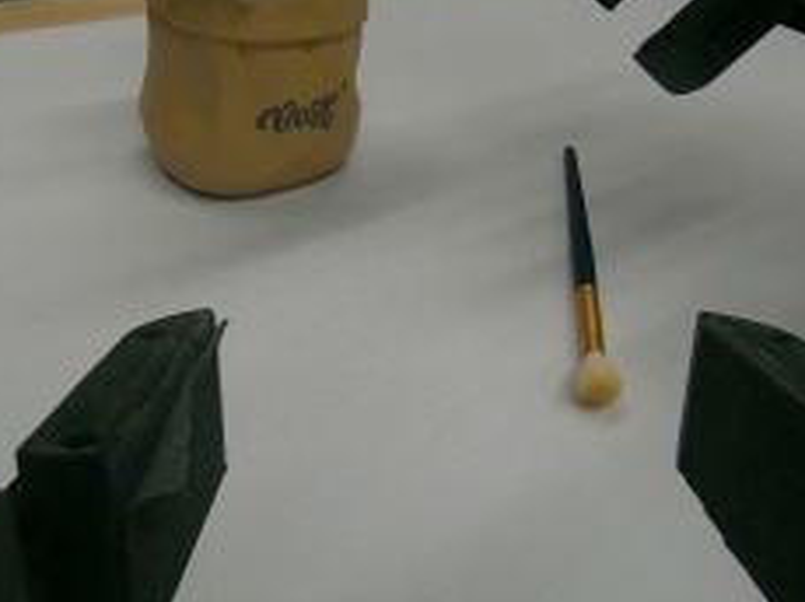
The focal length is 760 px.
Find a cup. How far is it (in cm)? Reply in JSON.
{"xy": [246, 82], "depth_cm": 25.6}
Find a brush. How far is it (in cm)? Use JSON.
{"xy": [586, 278], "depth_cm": 26.5}
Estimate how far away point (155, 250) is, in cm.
25.8
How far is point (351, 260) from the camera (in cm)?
26.8
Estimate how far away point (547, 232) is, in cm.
30.0
